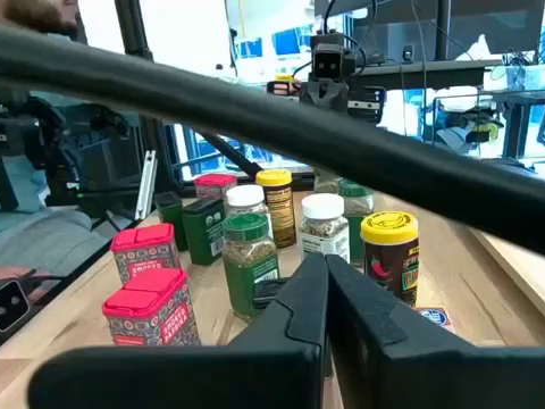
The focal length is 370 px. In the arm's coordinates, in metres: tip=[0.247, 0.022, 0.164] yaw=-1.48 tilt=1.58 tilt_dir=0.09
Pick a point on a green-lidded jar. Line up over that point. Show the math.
Green-lidded jar: pixel (250, 249)
Where the gripper would land: below the picture
Offset right in the picture ≈ -0.054 m
Offset up in the picture ≈ 0.218 m
Picture right, in the arm's axes = (cos(yaw), sin(yaw)) = (cos(-1.48), sin(-1.48)) = (0.091, -0.996)
Picture up, in the arm's axes = (-sin(yaw), cos(yaw)) = (0.996, 0.091)
Move = offset right × picture right + offset up × picture up = -0.054 × (0.091, -0.996) + 0.218 × (0.996, 0.091) = (0.212, 0.074) m
New position = tip + move = (0.247, 0.022) + (0.212, 0.074) = (0.459, 0.096) m
Distance to move = √(0.212² + 0.074²) = 0.225 m
Lined up already (within 0.02 m)? 0.225 ≥ 0.02, so no
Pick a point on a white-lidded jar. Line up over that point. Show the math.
White-lidded jar: pixel (323, 226)
Where the gripper would land: below the picture
Offset right in the picture ≈ 0.017 m
Offset up in the picture ≈ 0.253 m
Picture right, in the arm's axes = (cos(yaw), sin(yaw)) = (cos(-1.48), sin(-1.48)) = (0.091, -0.996)
Picture up, in the arm's axes = (-sin(yaw), cos(yaw)) = (0.996, 0.091)
Move = offset right × picture right + offset up × picture up = 0.017 × (0.091, -0.996) + 0.253 × (0.996, 0.091) = (0.254, 0.006) m
New position = tip + move = (0.247, 0.022) + (0.254, 0.006) = (0.501, 0.028) m
Distance to move = √(0.254² + 0.006²) = 0.254 m
Lined up already (within 0.02 m)? 0.254 ≥ 0.02, so no
